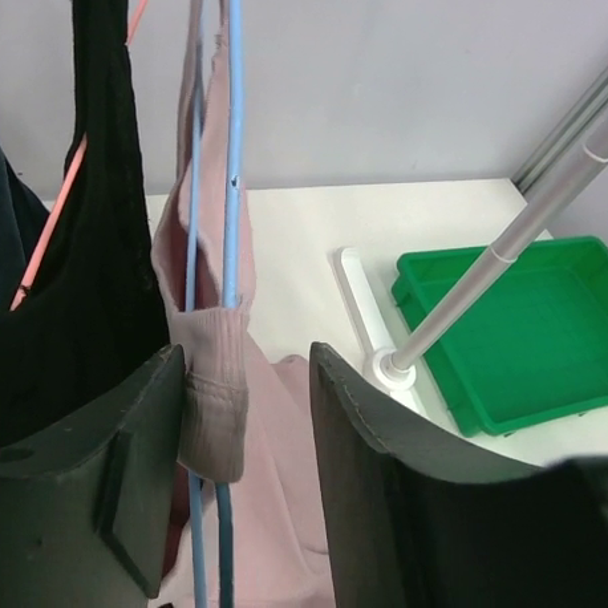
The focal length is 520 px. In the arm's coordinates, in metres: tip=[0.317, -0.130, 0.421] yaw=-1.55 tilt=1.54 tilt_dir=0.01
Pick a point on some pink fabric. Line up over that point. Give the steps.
Pink fabric: pixel (256, 448)
Spot straight below the gripper: (148, 584)
Gap right in the image ≈ 0.080 m
Gap up in the image ≈ 0.099 m
Image right, in the arm's axes = (cos(yaw), sin(yaw)) = (cos(-1.55), sin(-1.55)) = (0.021, -1.000)
Image up, in the arm's axes = (-sin(yaw), cos(yaw)) = (1.000, 0.021)
Move = gap right · image right + gap up · image up = 0.080 · (0.021, -1.000) + 0.099 · (1.000, 0.021) = (0.101, -0.078) m
New position = tip + move = (0.317, -0.130) + (0.101, -0.078) = (0.418, -0.208) m
Distance to move = √(0.101² + (-0.078)²) = 0.128 m
Lined up before the move (within 0.02 m)? 0.128 ≥ 0.02, so no
